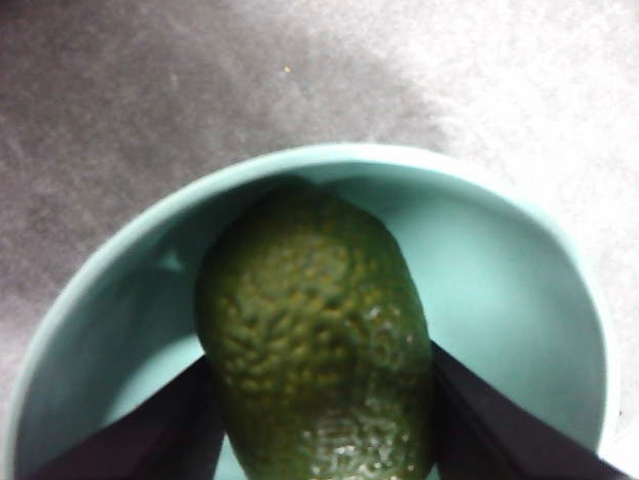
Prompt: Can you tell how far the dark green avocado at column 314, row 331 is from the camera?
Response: 8.1cm

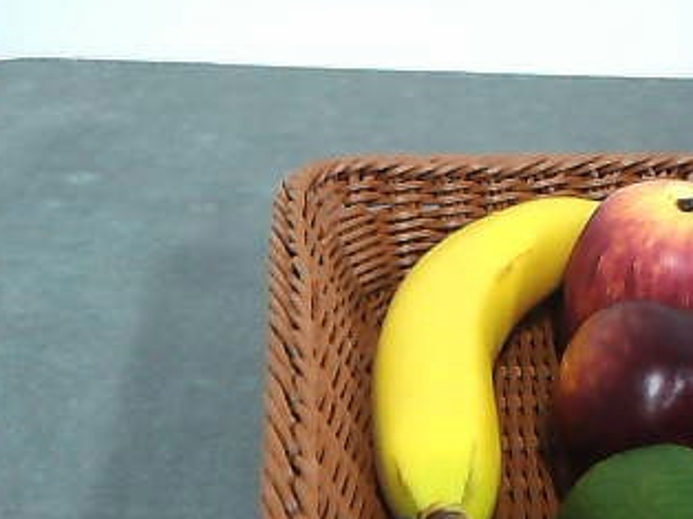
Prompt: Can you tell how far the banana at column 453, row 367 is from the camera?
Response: 29.6cm

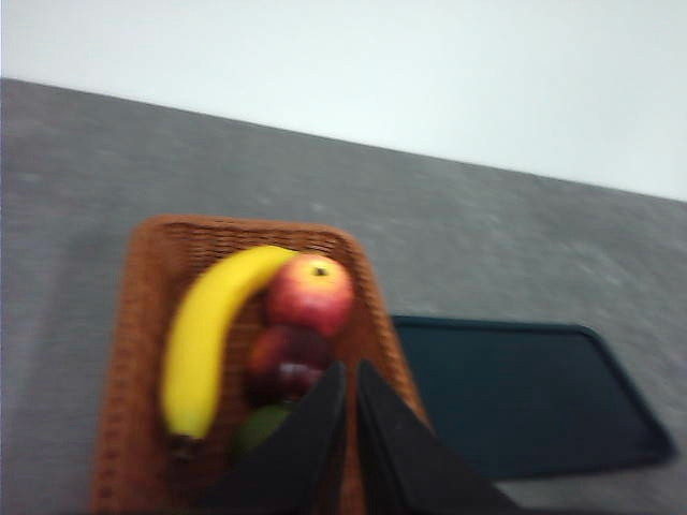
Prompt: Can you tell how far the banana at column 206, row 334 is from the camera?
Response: 34.5cm

